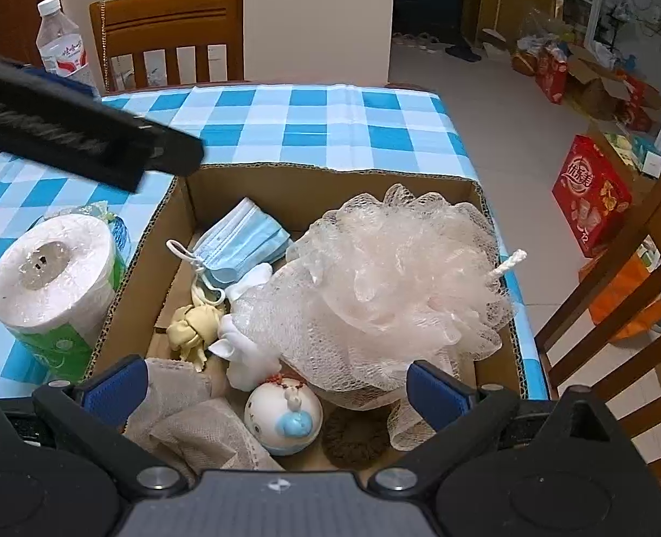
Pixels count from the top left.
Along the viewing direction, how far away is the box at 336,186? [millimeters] 330
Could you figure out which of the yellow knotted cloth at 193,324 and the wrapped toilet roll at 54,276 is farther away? yellow knotted cloth
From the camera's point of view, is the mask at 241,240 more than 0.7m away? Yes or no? no
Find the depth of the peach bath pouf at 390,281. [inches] 7.7
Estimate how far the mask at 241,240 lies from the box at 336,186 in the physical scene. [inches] 3.6
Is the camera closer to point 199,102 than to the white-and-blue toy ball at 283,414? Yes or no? no
